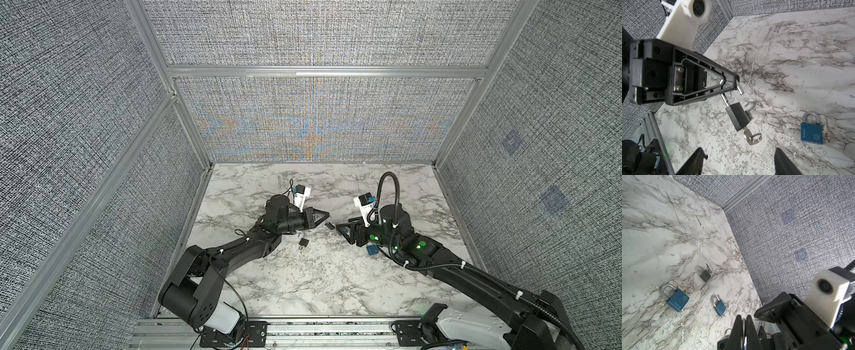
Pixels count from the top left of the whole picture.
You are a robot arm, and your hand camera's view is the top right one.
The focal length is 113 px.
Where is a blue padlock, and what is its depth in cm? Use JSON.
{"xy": [811, 131], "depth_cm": 23.2}
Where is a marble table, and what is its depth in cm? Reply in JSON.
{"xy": [810, 62], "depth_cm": 32.2}
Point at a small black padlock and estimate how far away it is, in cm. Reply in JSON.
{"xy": [737, 115], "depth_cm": 12.6}
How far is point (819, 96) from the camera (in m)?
0.269
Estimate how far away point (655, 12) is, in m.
0.525
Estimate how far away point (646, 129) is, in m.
0.550
